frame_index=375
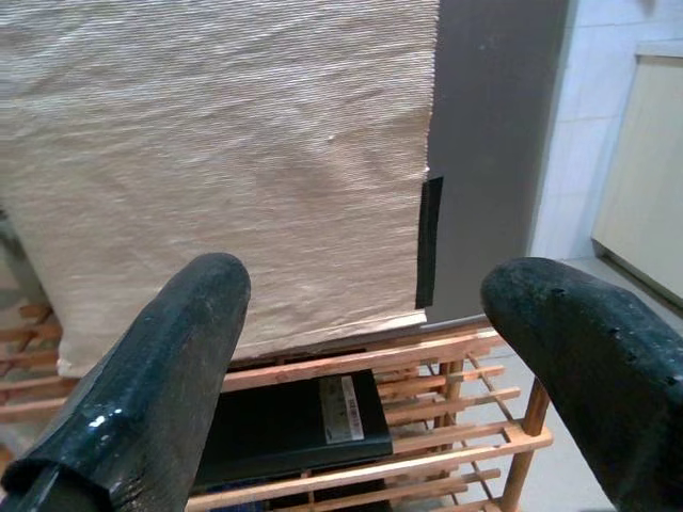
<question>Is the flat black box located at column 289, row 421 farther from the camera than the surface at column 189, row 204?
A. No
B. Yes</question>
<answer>B. Yes</answer>
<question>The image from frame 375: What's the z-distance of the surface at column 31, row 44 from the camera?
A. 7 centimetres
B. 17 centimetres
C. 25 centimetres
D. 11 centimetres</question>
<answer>C. 25 centimetres</answer>
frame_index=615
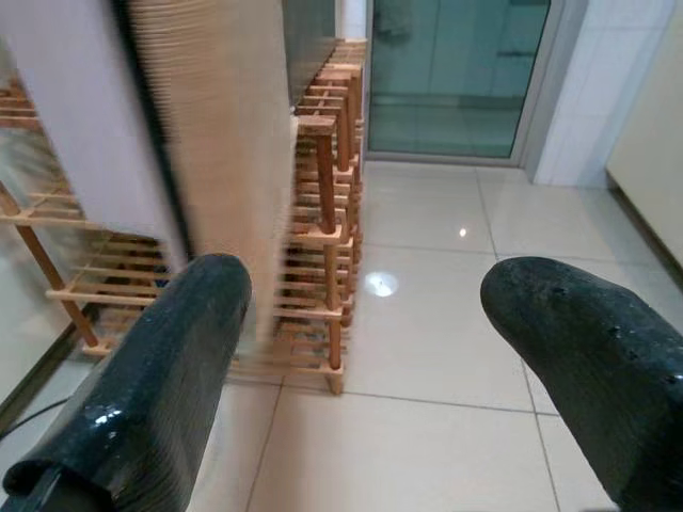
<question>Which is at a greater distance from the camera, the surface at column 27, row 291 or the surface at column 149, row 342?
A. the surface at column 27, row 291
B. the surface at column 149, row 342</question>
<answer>A. the surface at column 27, row 291</answer>
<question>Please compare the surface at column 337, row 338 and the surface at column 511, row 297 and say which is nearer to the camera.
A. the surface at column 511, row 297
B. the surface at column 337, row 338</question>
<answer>A. the surface at column 511, row 297</answer>
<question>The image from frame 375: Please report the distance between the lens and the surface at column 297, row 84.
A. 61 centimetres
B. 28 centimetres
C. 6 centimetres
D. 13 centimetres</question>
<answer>B. 28 centimetres</answer>
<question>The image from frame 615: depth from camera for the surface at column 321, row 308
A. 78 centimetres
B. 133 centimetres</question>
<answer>A. 78 centimetres</answer>
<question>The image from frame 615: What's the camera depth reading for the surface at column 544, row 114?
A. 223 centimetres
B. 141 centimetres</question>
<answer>B. 141 centimetres</answer>
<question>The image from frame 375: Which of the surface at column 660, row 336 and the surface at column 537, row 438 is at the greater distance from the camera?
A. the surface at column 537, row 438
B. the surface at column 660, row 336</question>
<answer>A. the surface at column 537, row 438</answer>
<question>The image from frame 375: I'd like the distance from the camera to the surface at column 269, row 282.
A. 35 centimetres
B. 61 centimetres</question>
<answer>A. 35 centimetres</answer>
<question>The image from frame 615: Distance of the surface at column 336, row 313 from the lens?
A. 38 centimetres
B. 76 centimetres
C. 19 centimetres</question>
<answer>B. 76 centimetres</answer>
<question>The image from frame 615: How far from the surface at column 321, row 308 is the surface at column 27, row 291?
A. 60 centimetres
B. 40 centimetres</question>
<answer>A. 60 centimetres</answer>
